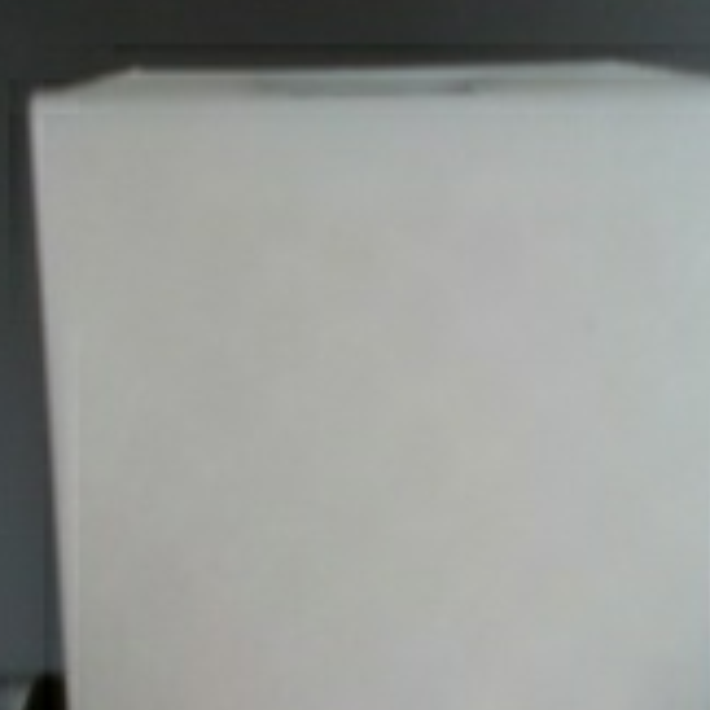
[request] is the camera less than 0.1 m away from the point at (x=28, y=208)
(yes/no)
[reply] No
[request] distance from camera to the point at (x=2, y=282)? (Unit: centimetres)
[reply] Roughly 21.1 cm
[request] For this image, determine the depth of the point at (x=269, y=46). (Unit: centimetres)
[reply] Roughly 20.4 cm
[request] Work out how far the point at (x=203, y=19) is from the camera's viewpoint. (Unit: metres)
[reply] Roughly 0.202 m
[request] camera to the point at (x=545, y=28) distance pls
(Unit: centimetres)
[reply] Roughly 20.6 cm
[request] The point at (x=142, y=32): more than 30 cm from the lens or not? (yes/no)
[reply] No
